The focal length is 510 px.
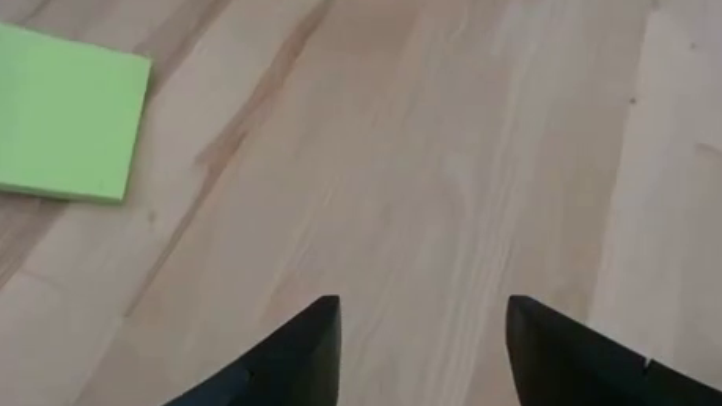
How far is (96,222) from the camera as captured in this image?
0.703 ft

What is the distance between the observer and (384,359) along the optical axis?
0.212 meters

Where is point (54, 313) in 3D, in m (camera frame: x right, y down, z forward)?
(-0.118, 0.043, 0.195)

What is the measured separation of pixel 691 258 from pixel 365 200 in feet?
0.591

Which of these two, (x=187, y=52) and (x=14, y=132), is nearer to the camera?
(x=14, y=132)

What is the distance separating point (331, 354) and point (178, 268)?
5.57 inches

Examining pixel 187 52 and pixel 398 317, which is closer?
pixel 398 317

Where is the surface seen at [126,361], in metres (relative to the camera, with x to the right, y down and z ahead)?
(-0.089, 0.060, 0.193)

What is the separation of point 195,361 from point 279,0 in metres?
0.198

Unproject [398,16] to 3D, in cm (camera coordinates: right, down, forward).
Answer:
(2.2, -10.9, 30.3)

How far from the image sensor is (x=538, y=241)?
253 millimetres

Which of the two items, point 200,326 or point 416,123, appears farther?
point 416,123

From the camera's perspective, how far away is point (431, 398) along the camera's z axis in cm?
20.9

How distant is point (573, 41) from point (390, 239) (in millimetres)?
191

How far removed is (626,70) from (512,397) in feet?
0.740

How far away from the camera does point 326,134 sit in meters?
0.256

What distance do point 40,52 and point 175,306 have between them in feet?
0.422

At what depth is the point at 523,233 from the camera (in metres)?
0.254

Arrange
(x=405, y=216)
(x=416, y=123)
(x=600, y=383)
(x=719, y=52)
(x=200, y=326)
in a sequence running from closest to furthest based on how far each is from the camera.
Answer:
(x=600, y=383), (x=200, y=326), (x=405, y=216), (x=416, y=123), (x=719, y=52)

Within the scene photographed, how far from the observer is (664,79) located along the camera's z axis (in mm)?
327

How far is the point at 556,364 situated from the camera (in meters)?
0.080

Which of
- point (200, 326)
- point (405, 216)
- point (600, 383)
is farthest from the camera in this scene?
point (405, 216)

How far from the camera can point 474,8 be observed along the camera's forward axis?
319 millimetres
